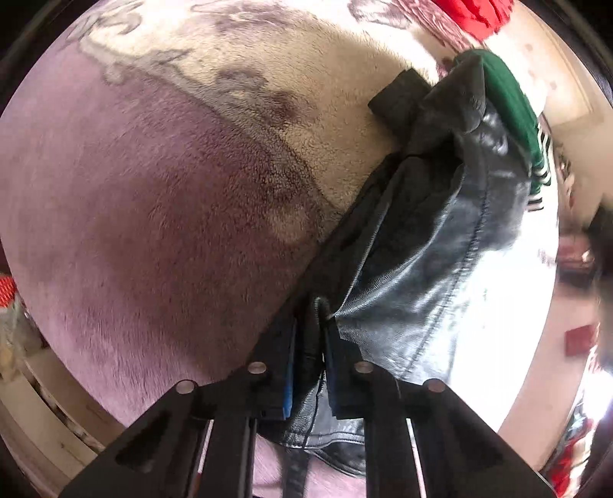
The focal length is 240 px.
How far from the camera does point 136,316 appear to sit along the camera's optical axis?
0.406ft

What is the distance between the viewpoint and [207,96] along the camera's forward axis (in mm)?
140

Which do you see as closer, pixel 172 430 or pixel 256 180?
pixel 172 430

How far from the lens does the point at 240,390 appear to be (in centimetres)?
6.2

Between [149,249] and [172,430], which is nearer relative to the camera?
[172,430]

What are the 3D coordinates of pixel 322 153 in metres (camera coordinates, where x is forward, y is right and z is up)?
(0.165, 0.011, 0.080)

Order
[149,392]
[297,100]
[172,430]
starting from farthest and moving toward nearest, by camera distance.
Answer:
[297,100] > [149,392] > [172,430]

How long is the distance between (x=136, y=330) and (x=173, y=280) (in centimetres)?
4.7

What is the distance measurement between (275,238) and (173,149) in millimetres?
100

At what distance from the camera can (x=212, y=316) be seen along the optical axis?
0.456ft

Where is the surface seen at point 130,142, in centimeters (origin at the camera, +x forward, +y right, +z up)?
(12.3, -13.4, 8.8)

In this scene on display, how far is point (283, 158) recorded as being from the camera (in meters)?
0.157

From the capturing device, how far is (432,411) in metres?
0.050

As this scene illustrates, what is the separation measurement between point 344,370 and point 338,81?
0.228 meters

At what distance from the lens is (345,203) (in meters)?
0.167

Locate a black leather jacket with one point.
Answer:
(428, 245)

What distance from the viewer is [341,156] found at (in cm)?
16.9

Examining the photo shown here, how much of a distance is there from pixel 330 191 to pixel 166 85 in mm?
169

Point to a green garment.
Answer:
[509, 100]
